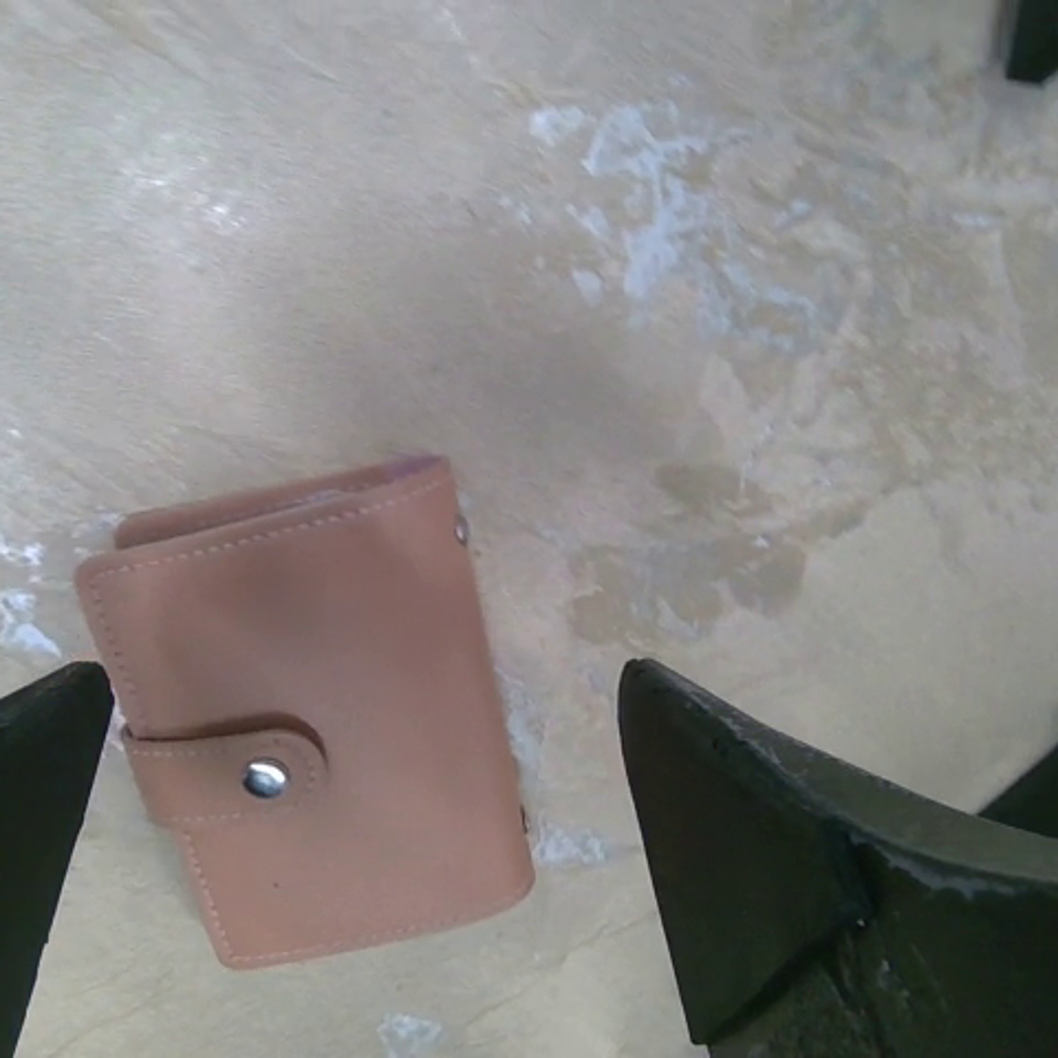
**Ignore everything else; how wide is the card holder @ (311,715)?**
Around 7.9 centimetres, I'd say.

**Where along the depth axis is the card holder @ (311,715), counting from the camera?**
It's roughly 17.8 centimetres from the lens.

